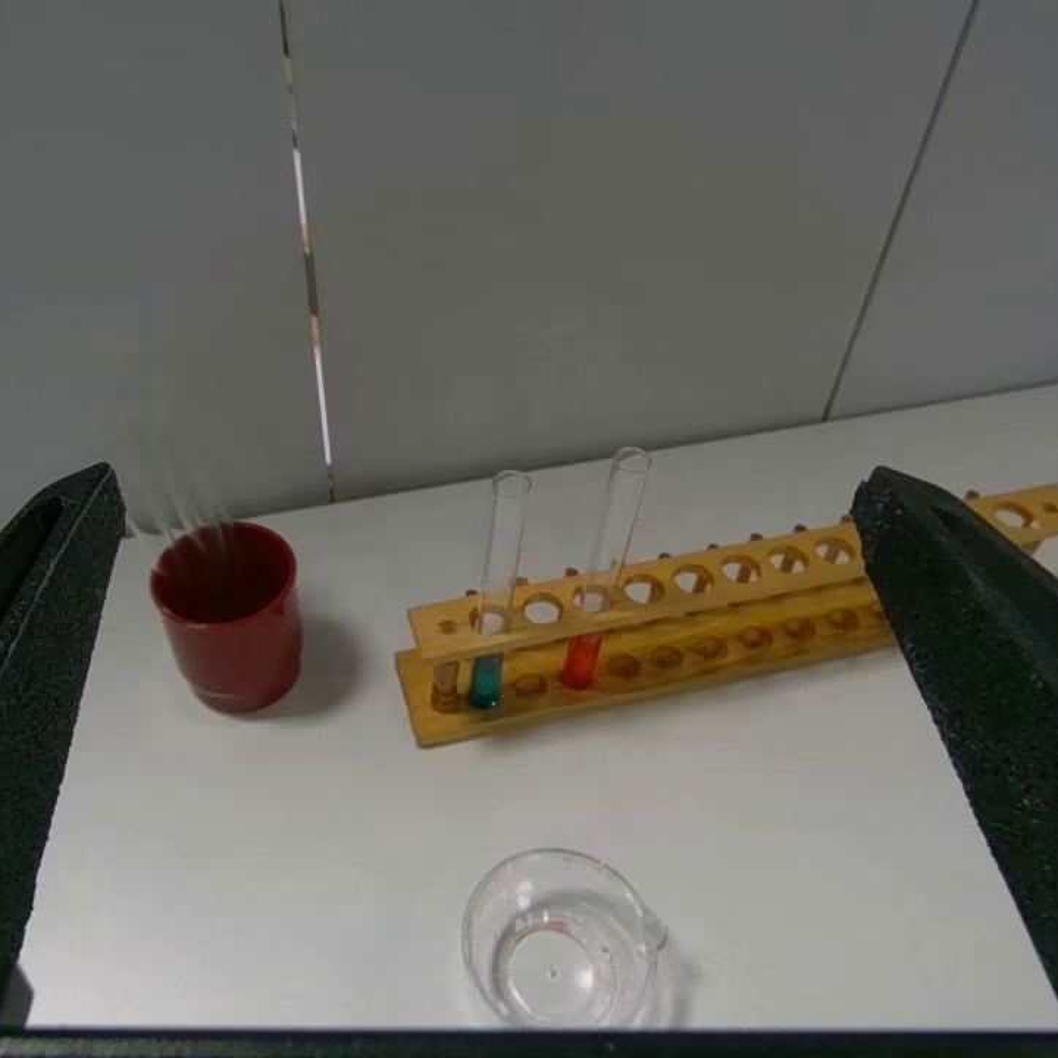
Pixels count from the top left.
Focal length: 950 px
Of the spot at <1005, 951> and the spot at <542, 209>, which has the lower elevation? The spot at <1005, 951>
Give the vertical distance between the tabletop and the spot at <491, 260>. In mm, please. Roughly 158 millimeters
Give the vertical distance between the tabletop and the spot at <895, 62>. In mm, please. Roughly 253 millimeters
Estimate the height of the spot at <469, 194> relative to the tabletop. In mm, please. Roughly 204 millimeters
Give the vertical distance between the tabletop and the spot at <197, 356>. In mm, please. Roughly 120 millimeters
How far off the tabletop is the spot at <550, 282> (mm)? Roughly 135 millimeters
